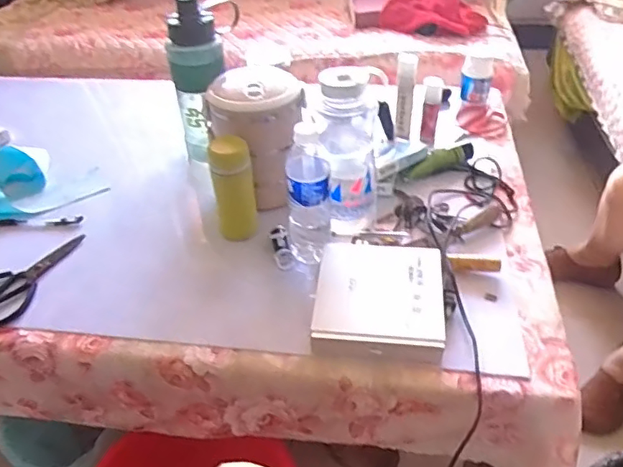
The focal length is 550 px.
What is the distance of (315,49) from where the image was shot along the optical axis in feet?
5.079

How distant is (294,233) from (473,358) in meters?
0.304

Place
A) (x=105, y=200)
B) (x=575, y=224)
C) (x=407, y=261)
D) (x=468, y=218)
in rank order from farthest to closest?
(x=575, y=224) > (x=105, y=200) > (x=468, y=218) > (x=407, y=261)

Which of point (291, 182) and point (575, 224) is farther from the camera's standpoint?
point (575, 224)

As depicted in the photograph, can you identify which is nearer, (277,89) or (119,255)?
(277,89)

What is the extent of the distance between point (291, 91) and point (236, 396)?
0.444 metres

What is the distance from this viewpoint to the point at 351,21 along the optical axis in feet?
5.569

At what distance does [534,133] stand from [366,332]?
146.1 cm

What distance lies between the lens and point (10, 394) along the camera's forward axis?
0.777 meters

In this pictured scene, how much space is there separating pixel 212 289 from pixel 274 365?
149 millimetres

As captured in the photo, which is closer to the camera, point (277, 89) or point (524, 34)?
point (277, 89)

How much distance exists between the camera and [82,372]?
0.717 metres

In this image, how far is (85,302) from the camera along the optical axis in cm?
85.0

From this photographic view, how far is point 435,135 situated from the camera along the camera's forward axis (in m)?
1.077

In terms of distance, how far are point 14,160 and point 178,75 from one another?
382 millimetres

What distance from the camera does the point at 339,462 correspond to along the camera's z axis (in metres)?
1.021

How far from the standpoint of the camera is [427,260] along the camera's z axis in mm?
754

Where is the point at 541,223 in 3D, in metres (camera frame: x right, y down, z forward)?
(0.816, -0.037, 1.949)

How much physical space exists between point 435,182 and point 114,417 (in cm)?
64.1

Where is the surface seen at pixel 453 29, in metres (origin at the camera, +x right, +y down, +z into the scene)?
(0.404, -0.581, 1.563)

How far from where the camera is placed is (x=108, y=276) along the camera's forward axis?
0.891 m

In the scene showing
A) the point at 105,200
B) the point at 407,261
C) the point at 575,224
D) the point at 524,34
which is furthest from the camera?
the point at 524,34

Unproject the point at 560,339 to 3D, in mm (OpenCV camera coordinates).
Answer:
(313, 134, 692)
